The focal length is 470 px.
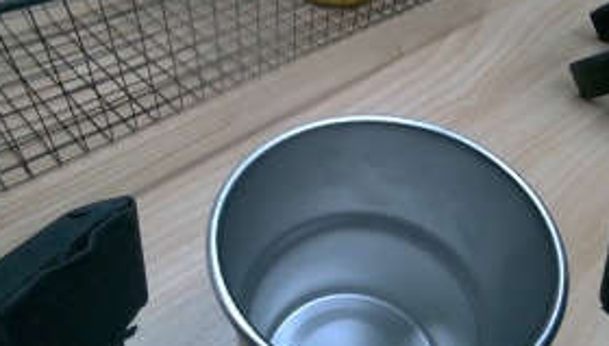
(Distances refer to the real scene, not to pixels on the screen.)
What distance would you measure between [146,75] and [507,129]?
0.21 meters

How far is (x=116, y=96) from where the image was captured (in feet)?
0.88

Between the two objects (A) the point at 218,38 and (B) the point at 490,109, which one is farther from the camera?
(A) the point at 218,38

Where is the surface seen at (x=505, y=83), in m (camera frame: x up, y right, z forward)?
(0.056, 0.126, 0.292)

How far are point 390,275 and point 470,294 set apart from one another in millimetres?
30

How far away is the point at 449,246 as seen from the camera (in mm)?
142

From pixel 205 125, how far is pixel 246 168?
147 millimetres

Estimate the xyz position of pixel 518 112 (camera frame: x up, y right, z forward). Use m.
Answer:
(0.036, 0.126, 0.272)

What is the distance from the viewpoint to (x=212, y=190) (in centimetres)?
22.3

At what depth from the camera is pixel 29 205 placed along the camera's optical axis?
0.698ft

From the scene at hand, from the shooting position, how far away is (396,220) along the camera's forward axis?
0.15 m

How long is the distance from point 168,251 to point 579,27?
13.19 inches

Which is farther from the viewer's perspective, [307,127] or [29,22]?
[29,22]

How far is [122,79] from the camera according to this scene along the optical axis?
27.7cm

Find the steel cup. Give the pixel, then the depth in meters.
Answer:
(388, 273), 0.159 meters

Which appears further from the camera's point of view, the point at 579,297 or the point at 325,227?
the point at 579,297

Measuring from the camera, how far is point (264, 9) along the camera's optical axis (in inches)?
13.43

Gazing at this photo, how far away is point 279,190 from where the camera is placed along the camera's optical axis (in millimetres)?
131
